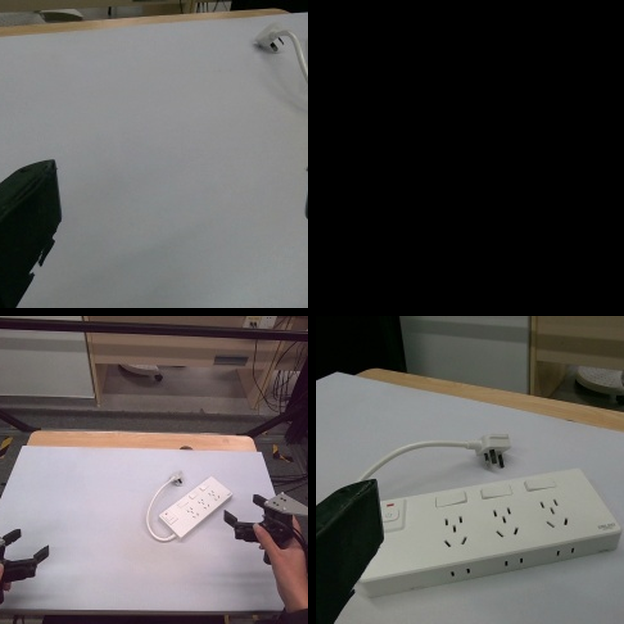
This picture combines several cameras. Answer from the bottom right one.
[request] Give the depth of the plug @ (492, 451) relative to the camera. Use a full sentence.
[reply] Relative to the camera, the plug @ (492, 451) sits at a depth of 0.326 m.
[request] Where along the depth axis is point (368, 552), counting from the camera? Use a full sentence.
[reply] Looking through the camera, point (368, 552) is about 0.084 m away.
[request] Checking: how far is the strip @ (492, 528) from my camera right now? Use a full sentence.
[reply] The strip @ (492, 528) has a depth from the camera of 0.236 m.
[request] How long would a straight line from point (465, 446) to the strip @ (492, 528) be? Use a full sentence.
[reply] Between point (465, 446) and the strip @ (492, 528), the distance is 0.116 m.
